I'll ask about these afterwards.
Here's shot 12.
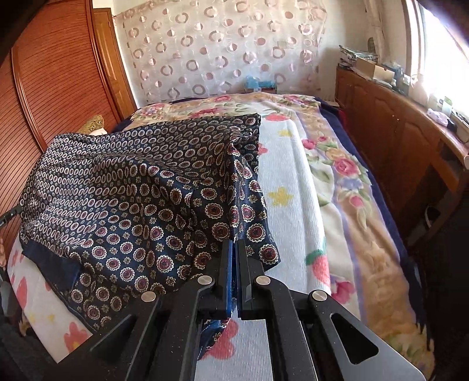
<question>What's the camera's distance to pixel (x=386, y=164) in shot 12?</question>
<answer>~0.90 m</answer>
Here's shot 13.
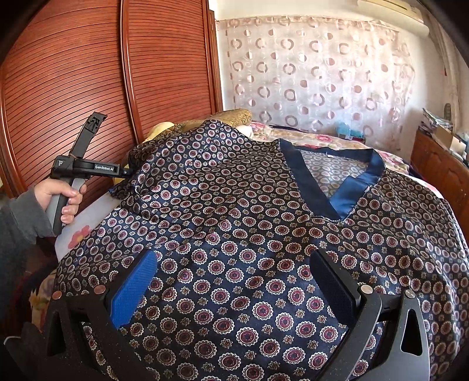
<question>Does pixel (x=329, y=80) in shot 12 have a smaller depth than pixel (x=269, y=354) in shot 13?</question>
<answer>no</answer>
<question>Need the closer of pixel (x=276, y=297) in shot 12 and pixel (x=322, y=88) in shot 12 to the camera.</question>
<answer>pixel (x=276, y=297) in shot 12</answer>
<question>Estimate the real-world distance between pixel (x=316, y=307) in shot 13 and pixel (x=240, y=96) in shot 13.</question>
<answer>~2.20 m</answer>
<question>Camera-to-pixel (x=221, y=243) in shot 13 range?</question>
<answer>~0.22 m</answer>
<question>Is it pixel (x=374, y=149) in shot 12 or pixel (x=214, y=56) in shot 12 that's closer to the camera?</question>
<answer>pixel (x=374, y=149) in shot 12</answer>
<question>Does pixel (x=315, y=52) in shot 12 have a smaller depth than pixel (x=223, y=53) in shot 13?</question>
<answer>yes</answer>
